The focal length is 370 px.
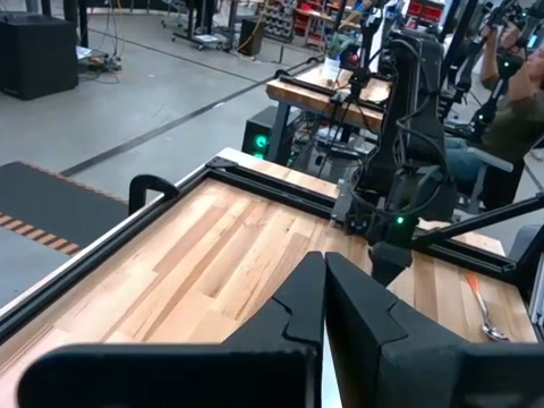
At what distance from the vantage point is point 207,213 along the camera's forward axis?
0.769 meters

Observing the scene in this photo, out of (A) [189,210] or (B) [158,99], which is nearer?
(A) [189,210]

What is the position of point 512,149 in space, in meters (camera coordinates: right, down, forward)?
(1.184, -0.270, 1.720)

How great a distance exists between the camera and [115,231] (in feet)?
2.093

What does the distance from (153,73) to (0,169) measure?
271.8cm

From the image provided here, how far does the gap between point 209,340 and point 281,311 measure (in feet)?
1.579

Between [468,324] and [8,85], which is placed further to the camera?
[8,85]

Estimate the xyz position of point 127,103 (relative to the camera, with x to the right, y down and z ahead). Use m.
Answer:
(-1.386, -0.965, 3.628)

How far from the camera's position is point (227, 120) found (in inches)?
148.95

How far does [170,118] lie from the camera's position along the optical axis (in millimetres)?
3547

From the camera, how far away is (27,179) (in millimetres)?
2290

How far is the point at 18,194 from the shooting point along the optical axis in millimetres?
2146

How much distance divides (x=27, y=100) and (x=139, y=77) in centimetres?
136.3

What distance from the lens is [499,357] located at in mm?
34

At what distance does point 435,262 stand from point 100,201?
200.9cm

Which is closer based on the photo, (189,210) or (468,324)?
(468,324)

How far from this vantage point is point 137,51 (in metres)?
5.236
